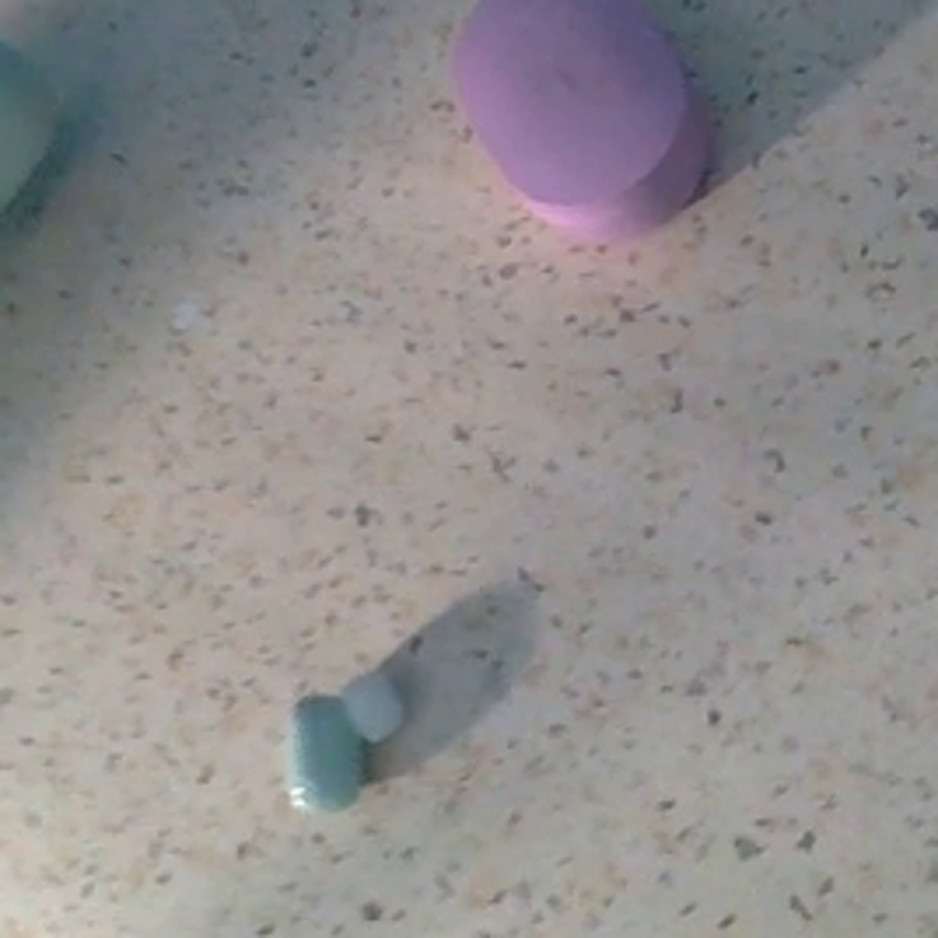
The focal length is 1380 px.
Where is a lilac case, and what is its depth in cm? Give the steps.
Position in the image: (582, 89)
Endpoints: (486, 156), (675, 48)
Span in pixels = √((675 - 486)² + (156 - 48)²) = 218 px
Real span ≈ 4.1 cm
Distance = focal length · real span / span in pixels = 1380 · 4.1 / 218 = 26.0 cm
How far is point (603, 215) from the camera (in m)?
0.258
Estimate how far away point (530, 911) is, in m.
0.236
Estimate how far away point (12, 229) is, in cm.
36.1
